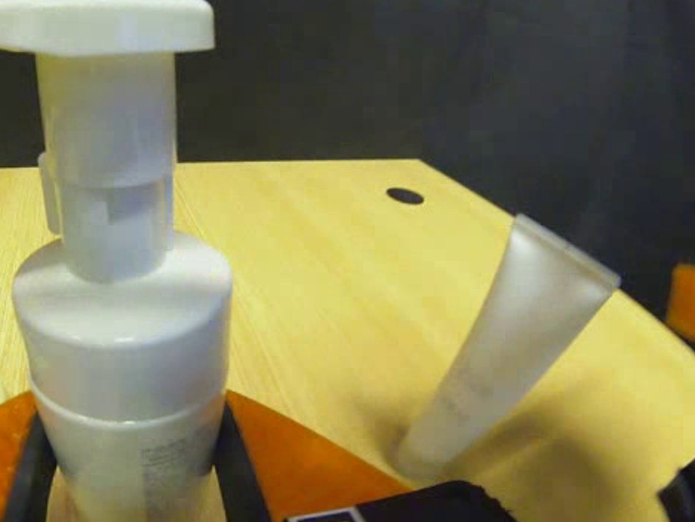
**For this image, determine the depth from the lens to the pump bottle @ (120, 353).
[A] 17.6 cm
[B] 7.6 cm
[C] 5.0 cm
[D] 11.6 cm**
B

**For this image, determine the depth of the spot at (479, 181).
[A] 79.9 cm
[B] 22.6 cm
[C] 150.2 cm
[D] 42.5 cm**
A

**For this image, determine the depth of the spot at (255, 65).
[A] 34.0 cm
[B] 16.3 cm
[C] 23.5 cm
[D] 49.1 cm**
D

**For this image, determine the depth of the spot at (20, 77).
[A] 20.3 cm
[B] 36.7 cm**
B

